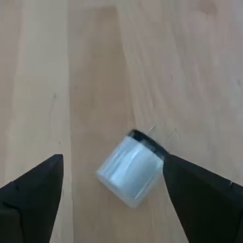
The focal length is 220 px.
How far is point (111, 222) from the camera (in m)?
0.13
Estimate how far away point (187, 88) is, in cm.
16.5
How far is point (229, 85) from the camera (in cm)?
16.4
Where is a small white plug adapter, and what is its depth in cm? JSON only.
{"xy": [131, 171], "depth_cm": 11.6}
